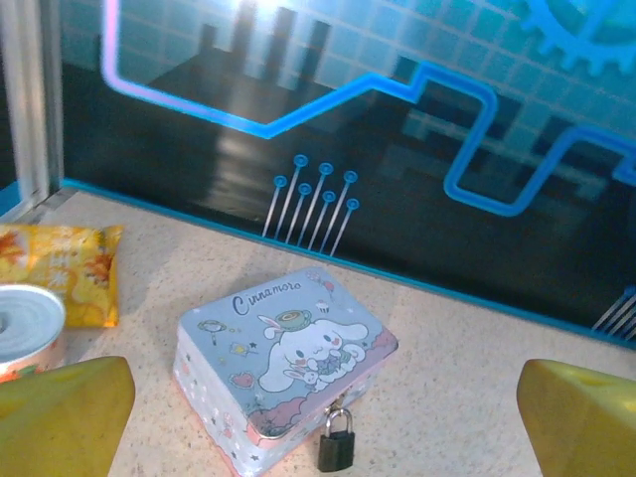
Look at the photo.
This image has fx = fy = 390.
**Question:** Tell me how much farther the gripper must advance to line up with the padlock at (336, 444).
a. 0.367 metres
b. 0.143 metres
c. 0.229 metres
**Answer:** b

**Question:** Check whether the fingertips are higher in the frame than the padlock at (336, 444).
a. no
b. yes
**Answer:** b

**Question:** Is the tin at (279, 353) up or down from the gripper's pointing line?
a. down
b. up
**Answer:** a

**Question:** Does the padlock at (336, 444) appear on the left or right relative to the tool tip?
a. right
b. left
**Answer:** a

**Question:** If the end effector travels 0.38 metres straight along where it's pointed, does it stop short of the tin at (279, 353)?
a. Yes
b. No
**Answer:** b

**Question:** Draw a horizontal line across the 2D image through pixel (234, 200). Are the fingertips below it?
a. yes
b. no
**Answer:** a

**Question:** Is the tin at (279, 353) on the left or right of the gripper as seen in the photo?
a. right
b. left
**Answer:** b

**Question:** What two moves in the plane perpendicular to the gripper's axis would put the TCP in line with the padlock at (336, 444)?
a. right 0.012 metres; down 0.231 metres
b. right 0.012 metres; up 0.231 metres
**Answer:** a

